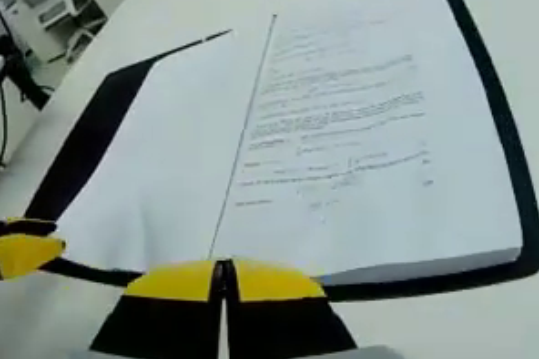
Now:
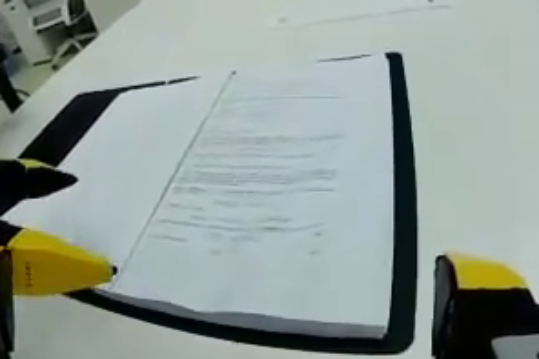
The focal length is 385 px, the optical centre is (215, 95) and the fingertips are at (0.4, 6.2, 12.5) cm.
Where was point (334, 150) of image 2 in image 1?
[412, 71]
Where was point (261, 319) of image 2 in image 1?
[385, 270]
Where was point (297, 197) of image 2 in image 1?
[388, 128]
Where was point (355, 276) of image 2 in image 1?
[478, 198]
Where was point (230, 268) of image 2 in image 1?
[336, 219]
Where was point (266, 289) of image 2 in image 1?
[384, 233]
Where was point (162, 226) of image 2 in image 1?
[246, 190]
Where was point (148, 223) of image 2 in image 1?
[228, 190]
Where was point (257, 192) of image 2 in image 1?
[341, 132]
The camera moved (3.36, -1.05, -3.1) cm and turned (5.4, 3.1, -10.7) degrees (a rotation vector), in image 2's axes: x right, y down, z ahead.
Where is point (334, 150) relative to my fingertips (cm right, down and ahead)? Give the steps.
Match in image 1: (412, 71)
Lens distortion: too large to triangulate
Estimated depth ≈ 29.1 cm
Right of the camera ≈ 9.4 cm
Down from the camera ≈ 4.3 cm
From the fingertips = (right, down, depth) - fingertips = (9.4, 4.3, 29.1) - (0.4, 6.2, 12.5) = (9.0, -1.9, 16.6) cm
Between the fingers? no
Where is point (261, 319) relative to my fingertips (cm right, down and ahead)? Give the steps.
Match in image 1: (385, 270)
Lens distortion: too large to triangulate
Estimated depth ≈ 19.3 cm
Right of the camera ≈ 2.6 cm
Down from the camera ≈ 12.9 cm
From the fingertips = (right, down, depth) - fingertips = (2.6, 12.9, 19.3) - (0.4, 6.2, 12.5) = (2.2, 6.7, 6.8) cm
Between the fingers? no
